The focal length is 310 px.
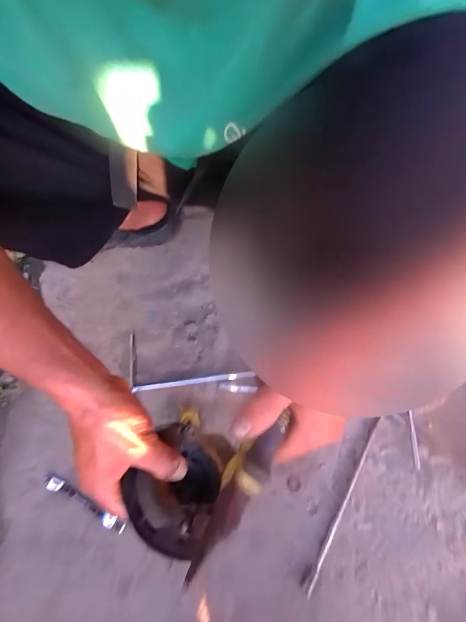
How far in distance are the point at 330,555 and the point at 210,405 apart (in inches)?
10.16

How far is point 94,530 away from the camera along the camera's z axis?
0.434m

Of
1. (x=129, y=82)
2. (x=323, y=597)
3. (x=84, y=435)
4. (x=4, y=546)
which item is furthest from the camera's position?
(x=4, y=546)

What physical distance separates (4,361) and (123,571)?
13.98 inches

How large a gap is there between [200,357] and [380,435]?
1.000ft

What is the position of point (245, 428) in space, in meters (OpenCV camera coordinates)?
(0.009, 0.090, 0.238)

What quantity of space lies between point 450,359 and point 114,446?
20.59 inches

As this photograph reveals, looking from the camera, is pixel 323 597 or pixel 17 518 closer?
pixel 323 597

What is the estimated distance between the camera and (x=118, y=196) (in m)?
0.398

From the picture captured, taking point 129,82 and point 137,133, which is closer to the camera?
point 129,82

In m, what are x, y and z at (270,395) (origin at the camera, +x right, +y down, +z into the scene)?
(0.029, 0.066, 0.241)

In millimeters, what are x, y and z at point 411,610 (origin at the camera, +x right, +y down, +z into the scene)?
(223, 374, 390)

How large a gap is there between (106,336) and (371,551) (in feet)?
1.678

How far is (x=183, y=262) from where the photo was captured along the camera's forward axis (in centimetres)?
61.6

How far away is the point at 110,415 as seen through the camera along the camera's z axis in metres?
0.260

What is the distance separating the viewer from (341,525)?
42.9 cm

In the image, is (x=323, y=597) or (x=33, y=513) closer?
(x=323, y=597)

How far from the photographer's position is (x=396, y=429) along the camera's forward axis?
475 millimetres

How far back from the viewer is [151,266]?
62.1 cm

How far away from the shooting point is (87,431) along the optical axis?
0.257 meters

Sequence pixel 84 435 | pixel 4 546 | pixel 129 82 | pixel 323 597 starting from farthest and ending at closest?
pixel 4 546 → pixel 323 597 → pixel 84 435 → pixel 129 82

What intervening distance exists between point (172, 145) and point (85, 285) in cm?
41.6

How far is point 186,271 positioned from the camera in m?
0.607
